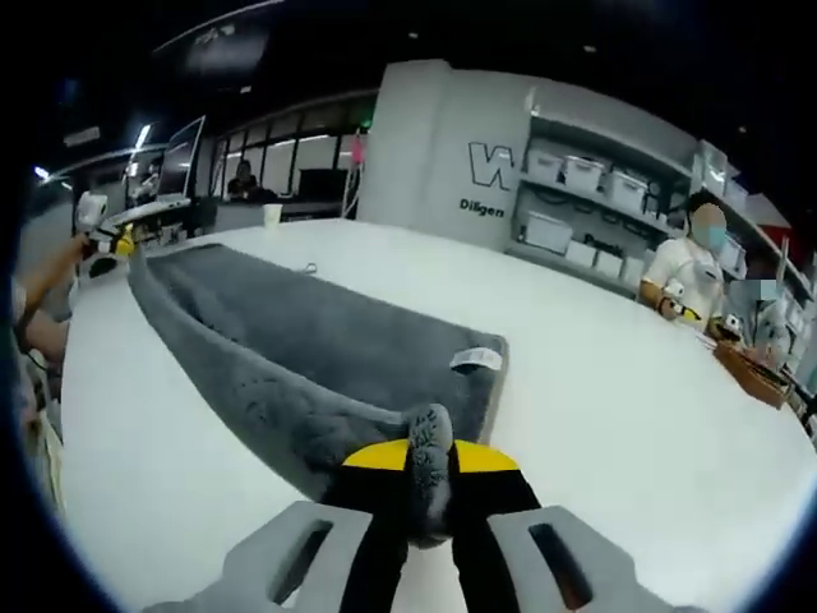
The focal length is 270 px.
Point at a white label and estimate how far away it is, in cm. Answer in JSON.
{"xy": [480, 356], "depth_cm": 25.7}
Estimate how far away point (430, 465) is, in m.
0.093
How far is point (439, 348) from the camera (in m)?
0.281
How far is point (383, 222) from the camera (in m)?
2.815
